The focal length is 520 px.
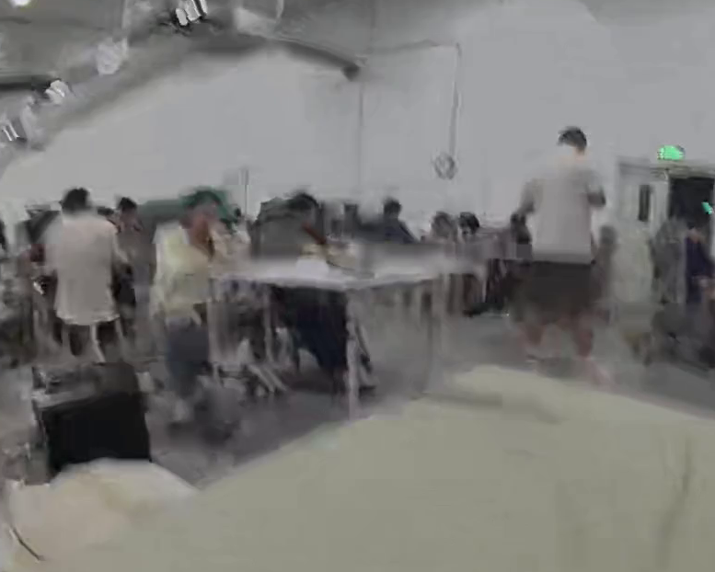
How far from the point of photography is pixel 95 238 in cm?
305.3

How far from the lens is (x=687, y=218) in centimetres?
605.8

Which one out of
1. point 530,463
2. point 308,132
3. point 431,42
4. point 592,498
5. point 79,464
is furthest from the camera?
point 308,132

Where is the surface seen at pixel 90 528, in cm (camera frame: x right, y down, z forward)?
(-49.9, 39.0, 80.7)

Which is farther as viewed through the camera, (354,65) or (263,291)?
(354,65)

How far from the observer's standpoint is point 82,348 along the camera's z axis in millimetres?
3195

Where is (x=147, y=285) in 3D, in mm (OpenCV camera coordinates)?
(-1134, -47, 2759)

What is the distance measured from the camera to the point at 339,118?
9674 millimetres

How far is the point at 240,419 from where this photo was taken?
2.57 m

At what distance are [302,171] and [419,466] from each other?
979.2 centimetres

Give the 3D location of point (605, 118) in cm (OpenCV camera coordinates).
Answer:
(329.9, -254.1, 672.4)

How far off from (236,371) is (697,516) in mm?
2547

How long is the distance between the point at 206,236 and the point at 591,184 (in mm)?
2337

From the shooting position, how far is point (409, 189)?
879.1cm

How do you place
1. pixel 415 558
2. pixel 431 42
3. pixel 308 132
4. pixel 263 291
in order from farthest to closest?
pixel 308 132, pixel 431 42, pixel 263 291, pixel 415 558

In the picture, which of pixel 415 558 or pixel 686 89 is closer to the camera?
pixel 415 558

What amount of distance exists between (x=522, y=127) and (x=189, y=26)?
4.84 m

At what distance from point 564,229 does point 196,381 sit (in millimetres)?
2364

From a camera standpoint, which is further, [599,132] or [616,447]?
[599,132]

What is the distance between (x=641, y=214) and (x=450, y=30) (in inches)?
171.37

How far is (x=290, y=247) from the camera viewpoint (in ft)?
8.30

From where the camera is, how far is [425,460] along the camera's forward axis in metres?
0.97

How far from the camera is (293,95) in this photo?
1037.2 cm
